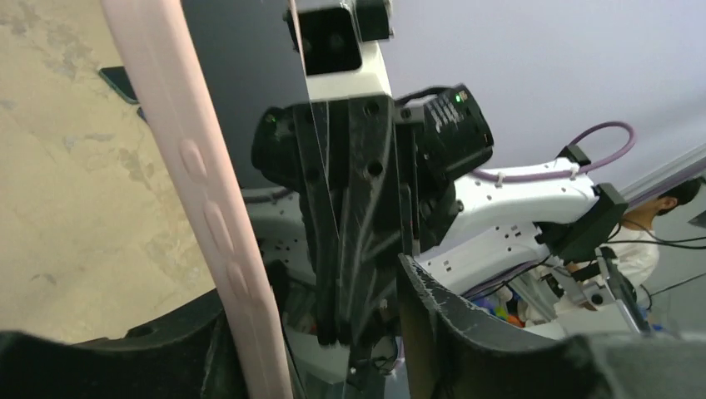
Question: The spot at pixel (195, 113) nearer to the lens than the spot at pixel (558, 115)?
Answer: Yes

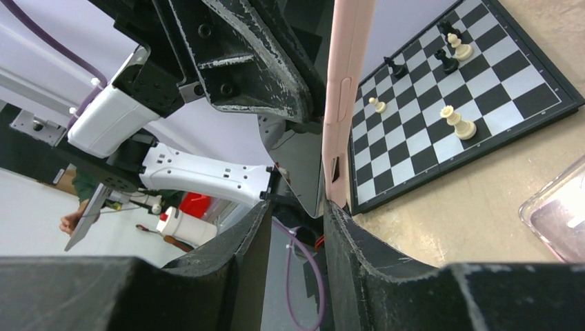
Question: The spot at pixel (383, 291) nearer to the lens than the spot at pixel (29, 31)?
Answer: Yes

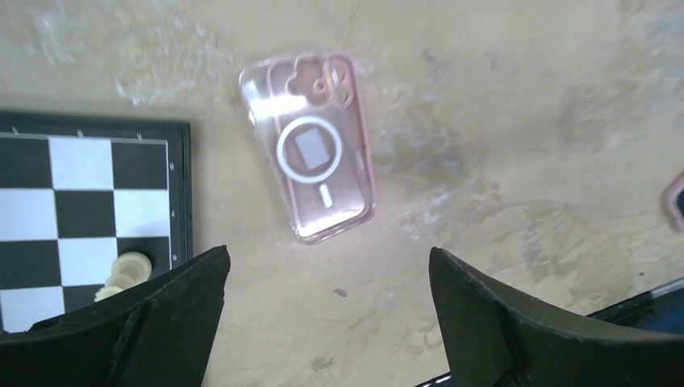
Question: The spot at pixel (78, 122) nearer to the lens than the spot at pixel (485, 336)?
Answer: No

